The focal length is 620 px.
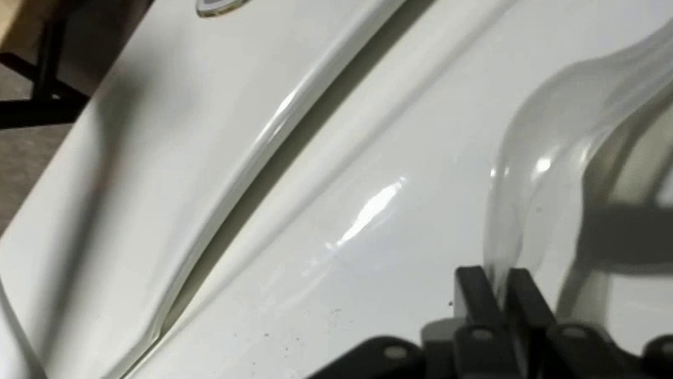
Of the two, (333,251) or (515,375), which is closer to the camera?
(515,375)

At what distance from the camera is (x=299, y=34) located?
0.828 ft

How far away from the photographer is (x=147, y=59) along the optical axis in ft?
1.052

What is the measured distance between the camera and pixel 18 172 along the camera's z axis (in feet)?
5.493

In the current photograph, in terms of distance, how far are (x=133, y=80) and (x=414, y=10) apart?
161mm

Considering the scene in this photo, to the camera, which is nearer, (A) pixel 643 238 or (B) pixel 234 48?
(A) pixel 643 238

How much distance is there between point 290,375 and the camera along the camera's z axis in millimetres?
272

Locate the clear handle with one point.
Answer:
[584, 99]

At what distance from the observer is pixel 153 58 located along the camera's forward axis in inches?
12.50

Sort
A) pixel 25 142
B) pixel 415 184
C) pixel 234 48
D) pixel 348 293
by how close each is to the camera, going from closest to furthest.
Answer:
pixel 415 184
pixel 348 293
pixel 234 48
pixel 25 142

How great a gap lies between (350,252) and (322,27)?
0.288 ft

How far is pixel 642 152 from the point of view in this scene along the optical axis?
184 millimetres

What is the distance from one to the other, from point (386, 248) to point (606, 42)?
103mm

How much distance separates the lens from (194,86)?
0.973 ft

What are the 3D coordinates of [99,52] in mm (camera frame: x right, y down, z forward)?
(-464, -268, 1287)

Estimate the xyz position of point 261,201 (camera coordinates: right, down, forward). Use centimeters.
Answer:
(-3.4, 0.6, 28.7)

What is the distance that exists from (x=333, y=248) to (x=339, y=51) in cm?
7.6

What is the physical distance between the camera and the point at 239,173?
10.81 inches
